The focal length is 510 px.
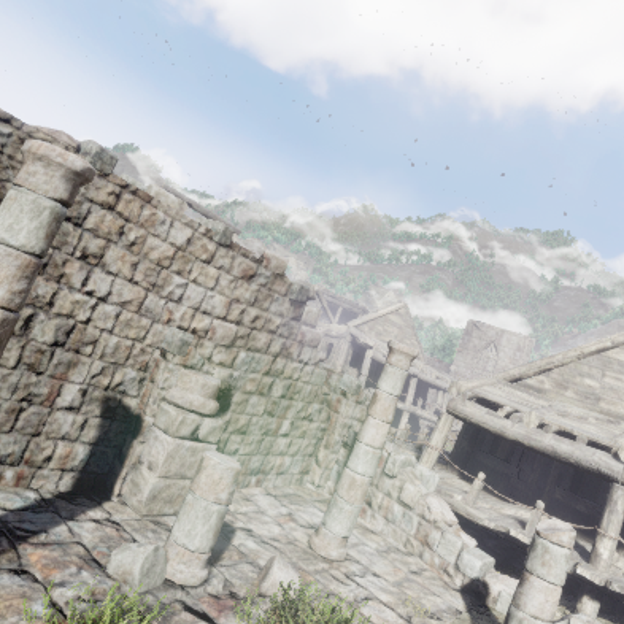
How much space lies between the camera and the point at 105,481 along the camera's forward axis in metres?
8.85

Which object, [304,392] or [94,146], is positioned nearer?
[94,146]

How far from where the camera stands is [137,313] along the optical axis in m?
8.51

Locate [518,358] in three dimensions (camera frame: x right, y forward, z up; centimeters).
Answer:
(1830, 4396, -393)

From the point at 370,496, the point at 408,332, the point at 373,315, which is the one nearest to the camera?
the point at 370,496

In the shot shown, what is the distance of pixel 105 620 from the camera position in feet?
17.2

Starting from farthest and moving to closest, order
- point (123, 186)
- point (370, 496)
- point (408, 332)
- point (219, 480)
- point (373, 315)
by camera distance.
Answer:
point (408, 332), point (373, 315), point (370, 496), point (123, 186), point (219, 480)

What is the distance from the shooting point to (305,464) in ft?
42.0

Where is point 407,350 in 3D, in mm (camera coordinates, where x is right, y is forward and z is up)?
(1858, 9718, -691)

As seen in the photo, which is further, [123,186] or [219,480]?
[123,186]

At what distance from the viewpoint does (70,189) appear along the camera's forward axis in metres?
4.81

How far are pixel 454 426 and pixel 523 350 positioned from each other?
47.0ft

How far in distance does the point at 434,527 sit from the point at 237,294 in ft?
21.3

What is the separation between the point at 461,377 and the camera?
4654 cm

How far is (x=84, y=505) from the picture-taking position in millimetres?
8105

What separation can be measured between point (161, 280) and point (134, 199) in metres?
1.41

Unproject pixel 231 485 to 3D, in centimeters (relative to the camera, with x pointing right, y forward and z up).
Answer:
(-102, 712, -223)

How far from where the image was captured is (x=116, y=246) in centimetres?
798

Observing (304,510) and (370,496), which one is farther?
(370,496)

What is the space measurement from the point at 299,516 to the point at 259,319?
413cm

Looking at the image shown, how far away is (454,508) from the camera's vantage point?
42.8 ft

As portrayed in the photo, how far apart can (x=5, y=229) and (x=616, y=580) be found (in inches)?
481

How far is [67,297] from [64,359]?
92 cm
